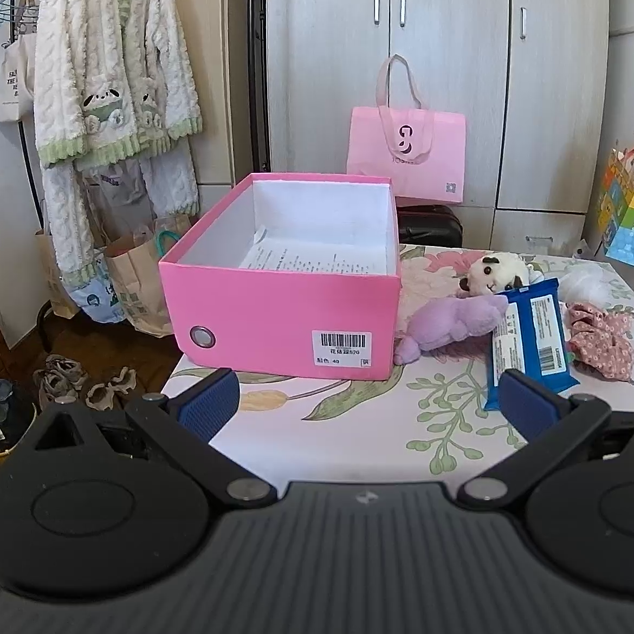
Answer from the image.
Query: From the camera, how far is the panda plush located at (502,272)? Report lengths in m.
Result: 0.430 m
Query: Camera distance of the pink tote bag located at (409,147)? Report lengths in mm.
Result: 1045 mm
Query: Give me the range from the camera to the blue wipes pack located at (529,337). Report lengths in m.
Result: 0.343 m
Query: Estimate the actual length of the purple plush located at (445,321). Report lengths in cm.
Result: 10.6 cm
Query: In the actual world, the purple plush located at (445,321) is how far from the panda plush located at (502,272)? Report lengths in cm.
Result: 11.0 cm
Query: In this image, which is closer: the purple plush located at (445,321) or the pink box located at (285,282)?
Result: the pink box
